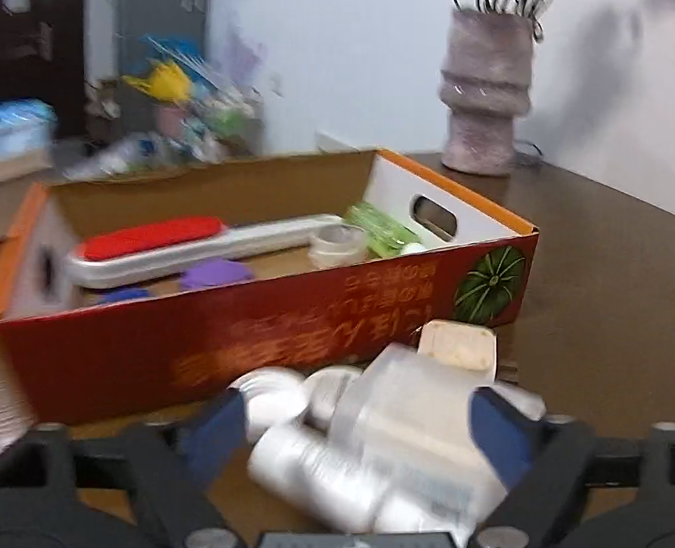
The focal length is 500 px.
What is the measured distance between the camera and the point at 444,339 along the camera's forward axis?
26.9 centimetres

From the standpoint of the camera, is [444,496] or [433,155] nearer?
[444,496]

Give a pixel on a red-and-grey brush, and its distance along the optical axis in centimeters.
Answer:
[175,247], 37.1 centimeters

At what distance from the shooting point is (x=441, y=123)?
3.646 ft

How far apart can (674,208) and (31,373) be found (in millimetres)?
793

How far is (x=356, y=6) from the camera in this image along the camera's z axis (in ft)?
4.337

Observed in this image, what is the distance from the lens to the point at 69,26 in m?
3.674

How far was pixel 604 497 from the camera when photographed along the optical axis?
0.650 ft

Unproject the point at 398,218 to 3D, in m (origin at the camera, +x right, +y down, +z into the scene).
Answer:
(0.057, -0.052, 0.463)

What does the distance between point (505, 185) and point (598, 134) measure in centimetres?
23.2

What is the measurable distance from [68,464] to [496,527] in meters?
0.077

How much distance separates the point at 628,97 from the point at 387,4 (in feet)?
2.538

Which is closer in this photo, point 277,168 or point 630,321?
point 630,321

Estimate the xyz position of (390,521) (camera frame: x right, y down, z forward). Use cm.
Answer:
(2.0, 9.6, 17.6)

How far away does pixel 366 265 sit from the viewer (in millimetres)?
260

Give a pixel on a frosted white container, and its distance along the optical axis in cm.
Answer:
[415, 417], 20.5 cm

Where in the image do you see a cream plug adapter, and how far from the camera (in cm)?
(458, 343), 26.4 cm

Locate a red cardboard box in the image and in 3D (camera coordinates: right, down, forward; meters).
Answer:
(255, 337), at (-0.042, 0.032, 0.252)

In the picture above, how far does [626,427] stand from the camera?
9.68 inches

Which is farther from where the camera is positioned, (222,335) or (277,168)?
(277,168)

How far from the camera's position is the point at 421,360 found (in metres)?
0.236
